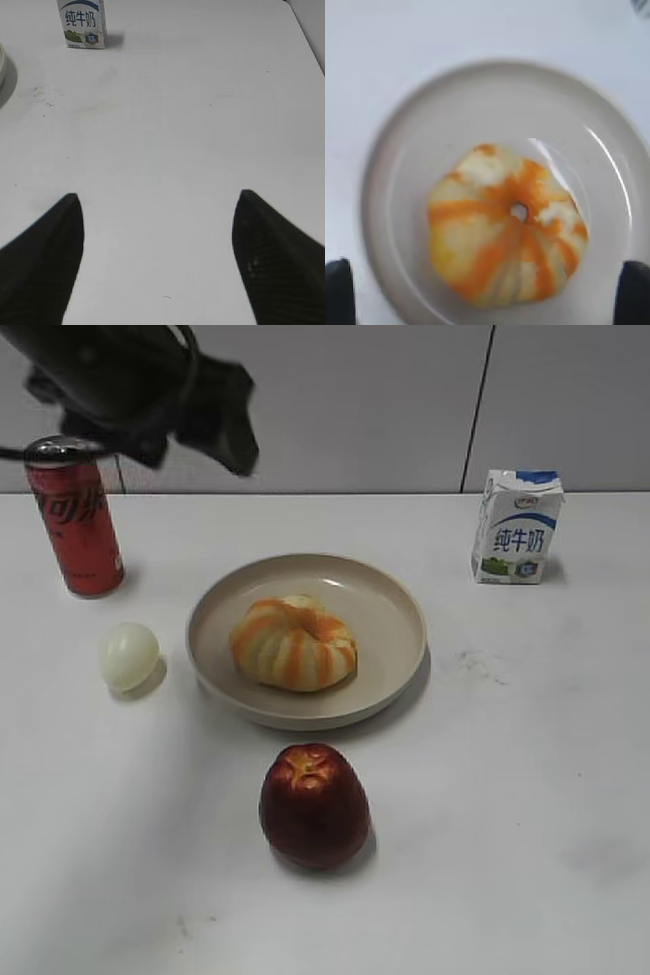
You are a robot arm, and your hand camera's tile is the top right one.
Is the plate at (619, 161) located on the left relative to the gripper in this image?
No.

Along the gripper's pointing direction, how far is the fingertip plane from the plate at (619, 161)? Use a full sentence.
Counting only the direction the gripper points, the plate at (619, 161) is ahead of the jaw tips by 253mm.

